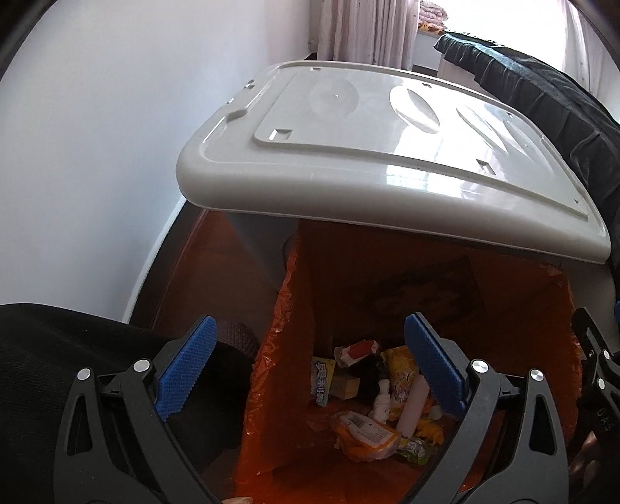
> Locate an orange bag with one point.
(x=349, y=272)
